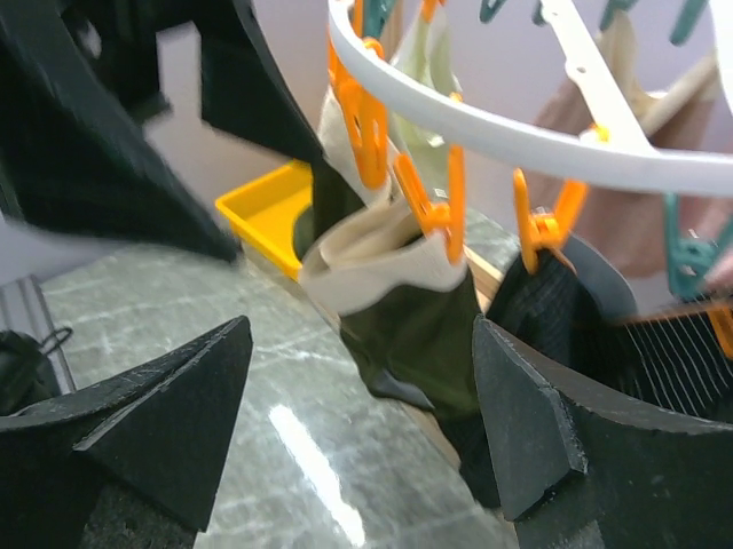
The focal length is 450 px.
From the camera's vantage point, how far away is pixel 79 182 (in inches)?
6.45

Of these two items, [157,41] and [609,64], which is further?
[609,64]

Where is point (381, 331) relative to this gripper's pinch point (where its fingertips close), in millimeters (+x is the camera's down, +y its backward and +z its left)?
(17, -123, -9)

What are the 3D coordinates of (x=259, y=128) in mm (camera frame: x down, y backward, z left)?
(-79, -246, 64)

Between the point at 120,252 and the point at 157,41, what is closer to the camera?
the point at 157,41

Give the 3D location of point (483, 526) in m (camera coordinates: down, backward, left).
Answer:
(0.270, -0.473, -0.115)

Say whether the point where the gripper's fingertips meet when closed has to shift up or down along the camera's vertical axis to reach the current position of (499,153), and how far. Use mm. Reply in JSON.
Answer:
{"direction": "up", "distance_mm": 64}

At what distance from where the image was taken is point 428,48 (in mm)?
288

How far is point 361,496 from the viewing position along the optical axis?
0.496 metres

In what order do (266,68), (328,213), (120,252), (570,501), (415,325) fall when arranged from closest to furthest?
(570,501) < (266,68) < (415,325) < (328,213) < (120,252)

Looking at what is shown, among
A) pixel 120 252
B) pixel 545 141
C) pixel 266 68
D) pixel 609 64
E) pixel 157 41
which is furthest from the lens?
pixel 120 252

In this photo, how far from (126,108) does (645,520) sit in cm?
25.1

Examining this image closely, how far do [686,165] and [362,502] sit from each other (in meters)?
0.461

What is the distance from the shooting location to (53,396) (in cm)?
56.4

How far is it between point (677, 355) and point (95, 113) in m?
0.294

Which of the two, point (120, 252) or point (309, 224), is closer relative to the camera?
point (309, 224)

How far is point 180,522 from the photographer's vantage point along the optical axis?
0.320 feet

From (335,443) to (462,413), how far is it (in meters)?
0.292

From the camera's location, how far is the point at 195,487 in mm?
105

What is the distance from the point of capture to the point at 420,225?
0.697 feet

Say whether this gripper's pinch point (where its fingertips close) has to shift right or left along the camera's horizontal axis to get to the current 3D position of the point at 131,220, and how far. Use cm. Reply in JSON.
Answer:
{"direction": "left", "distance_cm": 8.9}

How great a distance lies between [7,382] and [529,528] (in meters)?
0.558

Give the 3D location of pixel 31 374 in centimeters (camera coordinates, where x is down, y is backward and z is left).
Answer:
(11.3, -49.0, 37.9)

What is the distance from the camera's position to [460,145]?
0.582ft

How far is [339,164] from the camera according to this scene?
0.279 m

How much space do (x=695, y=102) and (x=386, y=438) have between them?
0.492 m

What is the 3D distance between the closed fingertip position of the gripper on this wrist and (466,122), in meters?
0.088
